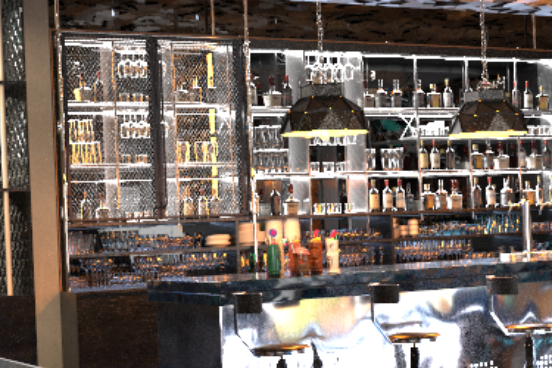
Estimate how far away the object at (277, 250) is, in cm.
826.4
